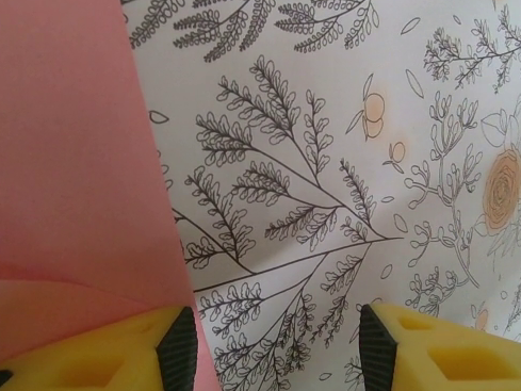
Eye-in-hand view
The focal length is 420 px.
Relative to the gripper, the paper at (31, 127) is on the left.
